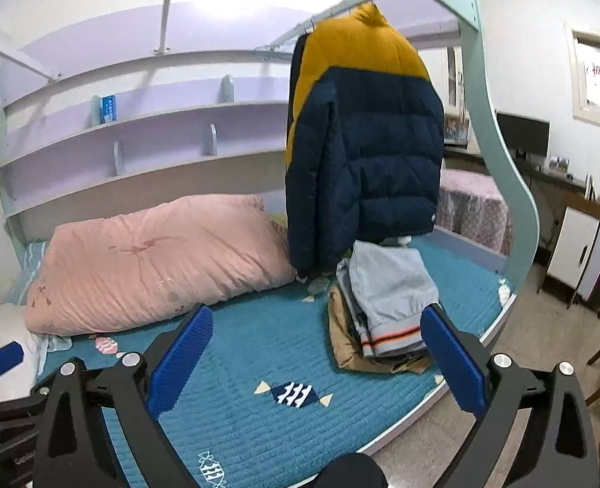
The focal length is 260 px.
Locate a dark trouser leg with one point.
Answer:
[349, 483]

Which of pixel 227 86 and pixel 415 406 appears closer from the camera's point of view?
pixel 415 406

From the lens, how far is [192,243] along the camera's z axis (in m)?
0.63

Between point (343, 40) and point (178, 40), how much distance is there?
712mm

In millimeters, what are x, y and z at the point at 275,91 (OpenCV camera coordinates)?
(-111, -655, 1002)

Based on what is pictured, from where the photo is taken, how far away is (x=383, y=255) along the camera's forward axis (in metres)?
0.52

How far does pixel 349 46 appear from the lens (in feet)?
1.48

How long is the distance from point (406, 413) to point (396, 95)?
0.70 metres

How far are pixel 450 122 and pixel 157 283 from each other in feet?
6.42

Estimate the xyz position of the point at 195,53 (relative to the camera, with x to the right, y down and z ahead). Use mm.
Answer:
(-420, -736, 779)

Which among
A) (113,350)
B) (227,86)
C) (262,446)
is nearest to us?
(262,446)

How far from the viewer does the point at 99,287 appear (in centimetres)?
51.8

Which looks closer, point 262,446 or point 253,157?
point 262,446

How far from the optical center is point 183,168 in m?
0.99

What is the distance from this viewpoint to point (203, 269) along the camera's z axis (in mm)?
604

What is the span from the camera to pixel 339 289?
54.3cm

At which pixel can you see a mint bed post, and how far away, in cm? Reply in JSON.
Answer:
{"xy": [497, 160], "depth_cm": 56.8}

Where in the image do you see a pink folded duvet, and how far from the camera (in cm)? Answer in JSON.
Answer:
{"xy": [153, 262], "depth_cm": 58.8}

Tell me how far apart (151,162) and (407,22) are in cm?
109.9

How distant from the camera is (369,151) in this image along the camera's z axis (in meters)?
0.59
